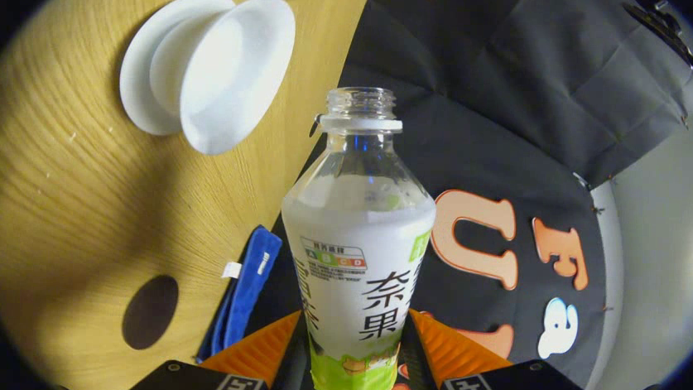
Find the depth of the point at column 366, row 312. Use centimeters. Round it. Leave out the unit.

9

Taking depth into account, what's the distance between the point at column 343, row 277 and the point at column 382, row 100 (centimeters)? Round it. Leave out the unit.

7

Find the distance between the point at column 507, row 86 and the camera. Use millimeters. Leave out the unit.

778

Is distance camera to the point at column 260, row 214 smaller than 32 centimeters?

No.

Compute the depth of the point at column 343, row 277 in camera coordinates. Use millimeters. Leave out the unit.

86

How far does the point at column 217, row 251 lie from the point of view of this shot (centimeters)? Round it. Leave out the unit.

34

